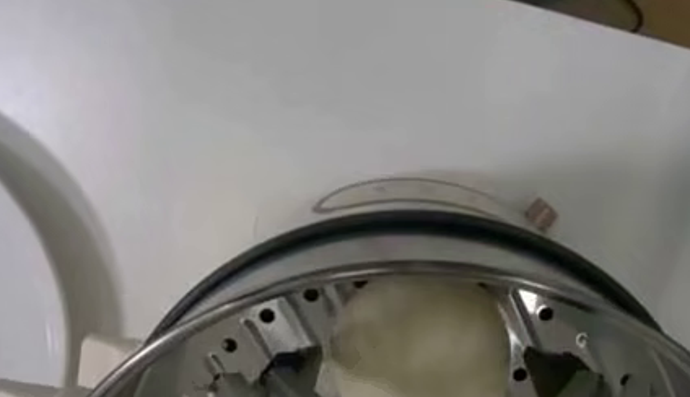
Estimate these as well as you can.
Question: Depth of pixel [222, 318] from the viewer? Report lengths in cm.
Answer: It's 19.7 centimeters away.

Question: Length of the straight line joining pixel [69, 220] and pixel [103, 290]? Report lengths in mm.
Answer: roughly 55 millimeters

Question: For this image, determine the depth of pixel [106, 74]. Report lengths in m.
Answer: Maybe 0.376 meters.

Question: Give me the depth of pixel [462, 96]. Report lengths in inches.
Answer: The depth is 14.3 inches.

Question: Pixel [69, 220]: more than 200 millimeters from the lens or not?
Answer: Yes

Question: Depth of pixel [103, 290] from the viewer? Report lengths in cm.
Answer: About 40.6 centimeters from the camera.

